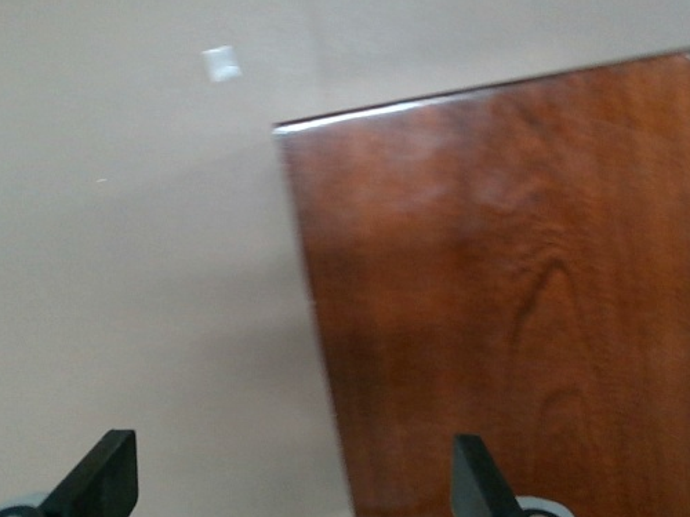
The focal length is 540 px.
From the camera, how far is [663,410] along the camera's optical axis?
36.5cm

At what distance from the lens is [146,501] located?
598mm

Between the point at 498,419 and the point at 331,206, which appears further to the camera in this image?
the point at 498,419

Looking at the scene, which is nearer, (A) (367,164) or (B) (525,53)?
(A) (367,164)

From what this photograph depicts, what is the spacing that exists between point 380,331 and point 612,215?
0.530ft

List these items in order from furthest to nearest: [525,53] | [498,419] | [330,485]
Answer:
[330,485]
[525,53]
[498,419]

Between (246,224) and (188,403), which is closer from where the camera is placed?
(246,224)

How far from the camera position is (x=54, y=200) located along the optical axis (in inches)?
20.67

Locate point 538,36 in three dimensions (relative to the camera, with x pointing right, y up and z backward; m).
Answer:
(0.186, 0.213, -0.510)

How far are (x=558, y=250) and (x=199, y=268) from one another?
35.1 cm

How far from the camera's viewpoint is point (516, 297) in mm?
343

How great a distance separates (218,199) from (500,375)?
0.319 m

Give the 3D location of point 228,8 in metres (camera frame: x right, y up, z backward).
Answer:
(-0.110, 0.236, -0.493)

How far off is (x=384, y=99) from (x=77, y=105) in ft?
0.979

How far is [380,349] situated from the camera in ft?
1.140

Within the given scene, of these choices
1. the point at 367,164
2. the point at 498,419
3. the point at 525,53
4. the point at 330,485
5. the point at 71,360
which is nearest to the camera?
the point at 367,164

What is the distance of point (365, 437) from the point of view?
1.182 feet

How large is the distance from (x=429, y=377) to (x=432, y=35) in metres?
0.330

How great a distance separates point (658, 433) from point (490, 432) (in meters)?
0.115

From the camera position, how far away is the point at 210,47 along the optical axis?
0.500m

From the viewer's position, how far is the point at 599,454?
37.0 centimetres

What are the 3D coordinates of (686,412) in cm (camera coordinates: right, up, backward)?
(22.9, -10.3, -36.5)

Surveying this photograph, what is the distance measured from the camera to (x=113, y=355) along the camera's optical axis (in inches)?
22.09
